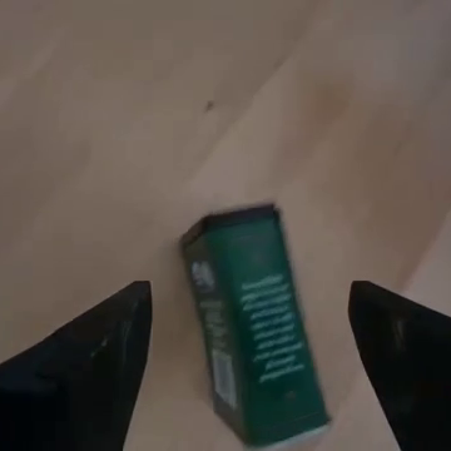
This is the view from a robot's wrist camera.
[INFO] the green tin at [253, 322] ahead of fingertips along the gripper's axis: 1 inch
